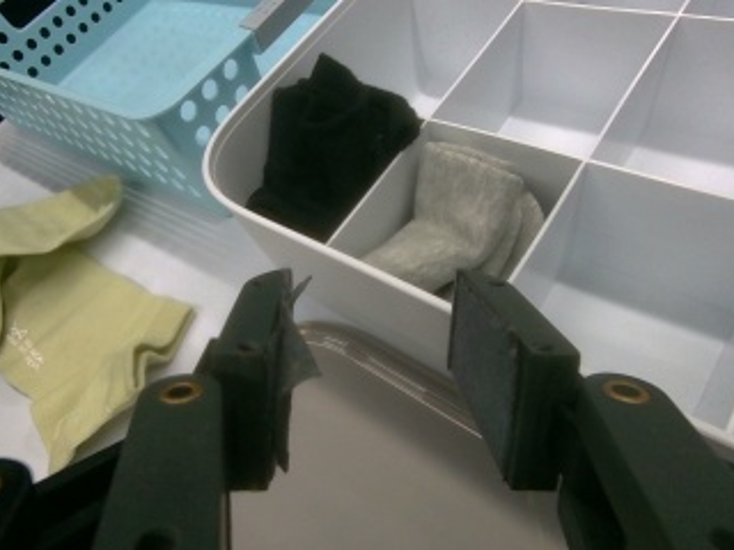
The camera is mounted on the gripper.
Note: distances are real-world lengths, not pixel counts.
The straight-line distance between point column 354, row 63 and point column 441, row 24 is 2.1 in.
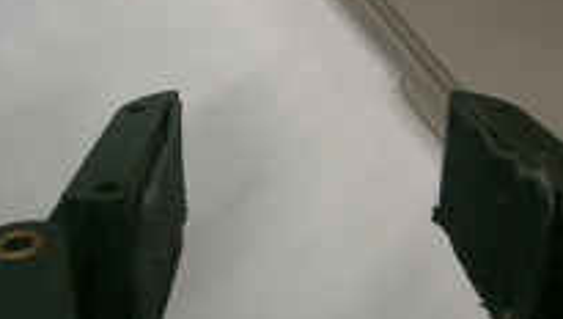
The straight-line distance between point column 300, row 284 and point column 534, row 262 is 3.4 in.
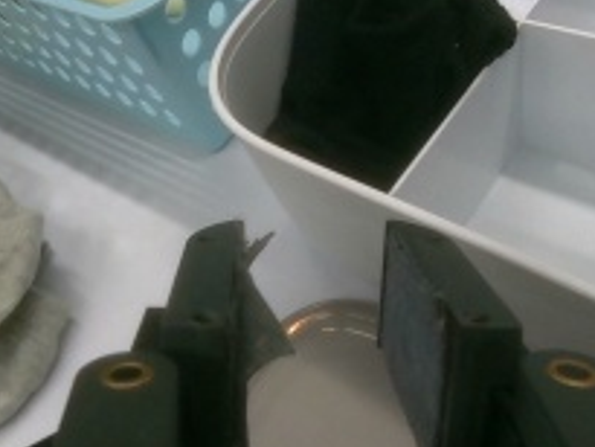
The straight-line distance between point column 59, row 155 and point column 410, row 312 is 9.4 in.
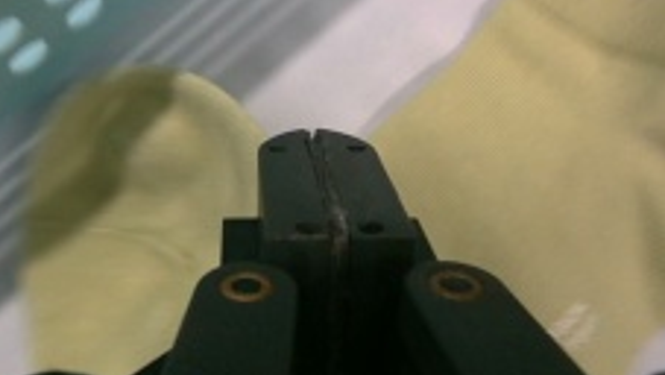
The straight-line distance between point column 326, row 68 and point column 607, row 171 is 2.7 in.
